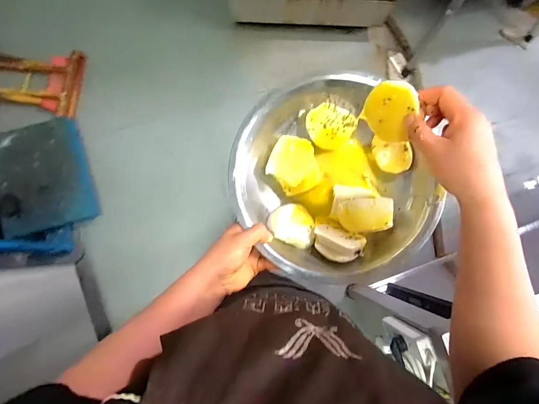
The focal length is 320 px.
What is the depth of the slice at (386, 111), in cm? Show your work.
Endpoints: (389, 80), (389, 142)
Physical size ≈ 6.7 cm
Size in pixels = 142 − 80 = 62 px
Depth = focal length × physical size ÷ size in pixels = 320 × 6.7 ÷ 62 = 34.6 cm
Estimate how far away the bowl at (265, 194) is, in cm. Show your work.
Endpoints: (272, 91), (378, 268)
Physical size ≈ 29.0 cm
Size in pixels = √((378 − 272)² + (268 − 91)²) = 206 px
Depth = focal length × physical size ÷ size in pixels = 320 × 29.0 ÷ 206 = 45.0 cm
